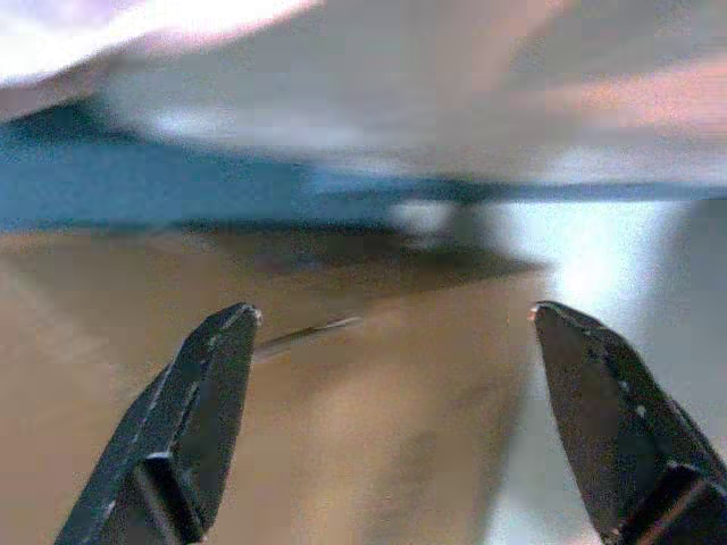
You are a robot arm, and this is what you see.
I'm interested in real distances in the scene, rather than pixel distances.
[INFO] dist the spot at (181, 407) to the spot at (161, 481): 1 cm
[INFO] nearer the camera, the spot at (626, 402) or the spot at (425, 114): the spot at (626, 402)
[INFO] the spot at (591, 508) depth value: 8 cm
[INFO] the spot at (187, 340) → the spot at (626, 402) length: 8 cm
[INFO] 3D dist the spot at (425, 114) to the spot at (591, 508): 14 cm
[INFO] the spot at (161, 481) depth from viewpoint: 7 cm
